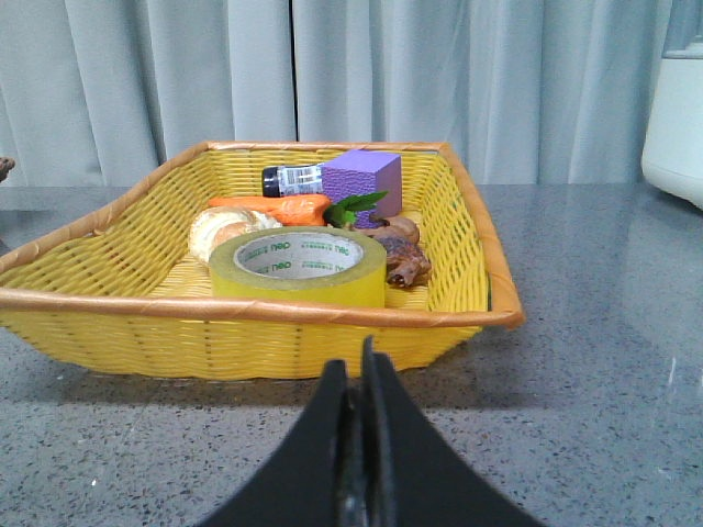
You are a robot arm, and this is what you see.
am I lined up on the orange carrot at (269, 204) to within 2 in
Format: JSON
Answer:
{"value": false}
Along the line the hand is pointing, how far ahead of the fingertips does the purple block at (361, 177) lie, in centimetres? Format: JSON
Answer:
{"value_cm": 40.4}
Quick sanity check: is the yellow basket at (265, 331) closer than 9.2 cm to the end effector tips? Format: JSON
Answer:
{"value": false}
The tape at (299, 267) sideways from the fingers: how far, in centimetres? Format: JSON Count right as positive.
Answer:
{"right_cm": -4.0}
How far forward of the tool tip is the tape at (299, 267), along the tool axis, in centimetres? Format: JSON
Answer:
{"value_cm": 25.8}
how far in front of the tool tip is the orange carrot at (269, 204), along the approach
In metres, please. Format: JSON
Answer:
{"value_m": 0.400}
